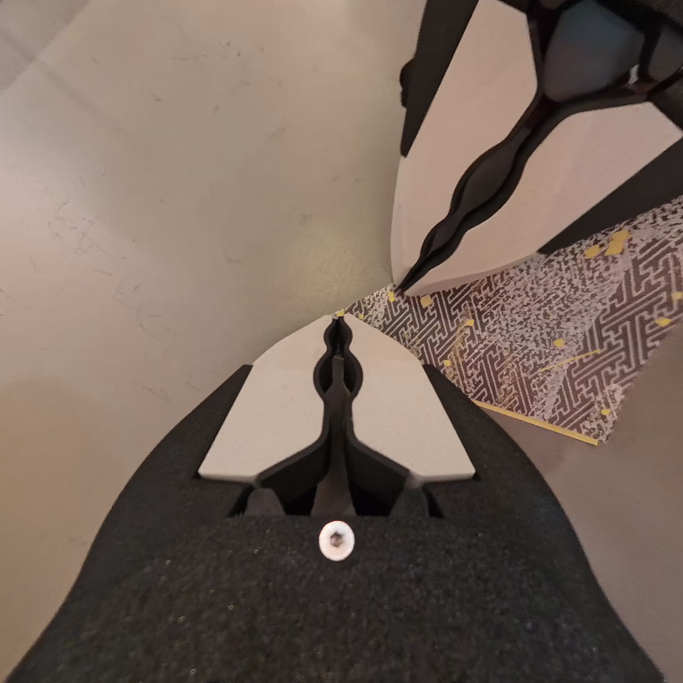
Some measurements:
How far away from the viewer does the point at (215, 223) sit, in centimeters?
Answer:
16.0
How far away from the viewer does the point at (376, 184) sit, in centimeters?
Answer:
15.7
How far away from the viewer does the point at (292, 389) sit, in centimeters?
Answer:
8.6
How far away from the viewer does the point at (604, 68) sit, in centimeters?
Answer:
8.2
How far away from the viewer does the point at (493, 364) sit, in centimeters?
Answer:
13.8
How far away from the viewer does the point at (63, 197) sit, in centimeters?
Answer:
16.8
